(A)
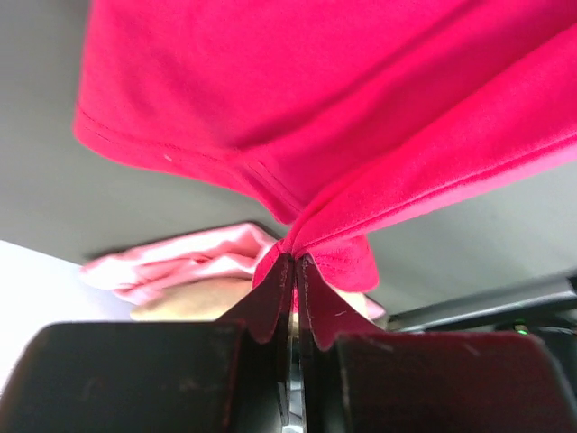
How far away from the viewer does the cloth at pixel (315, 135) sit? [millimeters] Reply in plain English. Close to 160 millimetres.
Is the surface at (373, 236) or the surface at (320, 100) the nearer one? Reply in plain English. That's the surface at (320, 100).
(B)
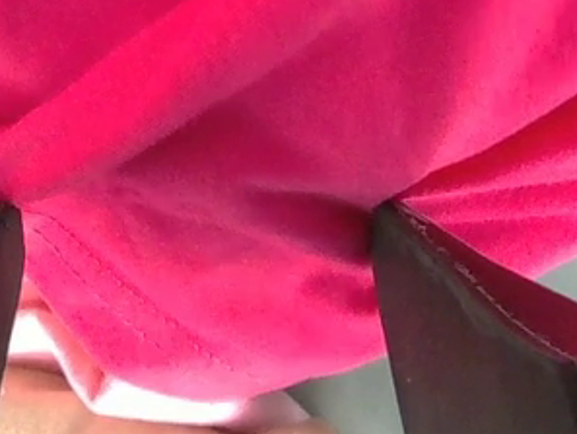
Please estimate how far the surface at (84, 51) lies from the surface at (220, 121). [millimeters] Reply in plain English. Around 25 millimetres.
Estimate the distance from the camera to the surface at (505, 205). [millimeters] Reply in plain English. About 140 millimetres.
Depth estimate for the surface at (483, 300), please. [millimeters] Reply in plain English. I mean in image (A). Close to 319 millimetres.
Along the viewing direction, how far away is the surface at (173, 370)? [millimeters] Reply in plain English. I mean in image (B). About 166 millimetres.
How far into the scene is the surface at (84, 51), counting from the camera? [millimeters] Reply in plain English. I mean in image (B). Depth: 120 millimetres.
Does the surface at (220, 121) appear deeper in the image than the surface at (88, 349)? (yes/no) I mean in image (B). no
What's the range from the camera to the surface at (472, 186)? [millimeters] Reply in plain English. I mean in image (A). Looks like 137 millimetres.
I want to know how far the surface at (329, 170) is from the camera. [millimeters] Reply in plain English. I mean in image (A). That's 173 millimetres.
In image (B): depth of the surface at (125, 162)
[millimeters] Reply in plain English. I'd estimate 130 millimetres.
